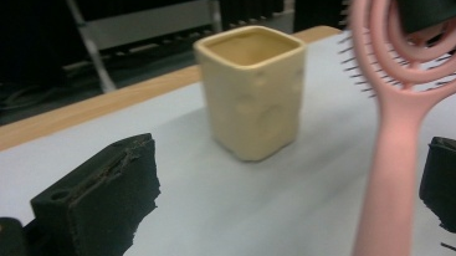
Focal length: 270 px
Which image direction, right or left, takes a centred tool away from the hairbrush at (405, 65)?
left
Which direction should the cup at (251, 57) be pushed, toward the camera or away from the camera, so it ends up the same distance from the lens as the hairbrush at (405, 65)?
toward the camera
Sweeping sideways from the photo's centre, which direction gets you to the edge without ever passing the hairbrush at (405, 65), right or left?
left
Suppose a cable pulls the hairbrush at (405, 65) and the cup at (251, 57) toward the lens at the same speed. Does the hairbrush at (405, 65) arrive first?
yes
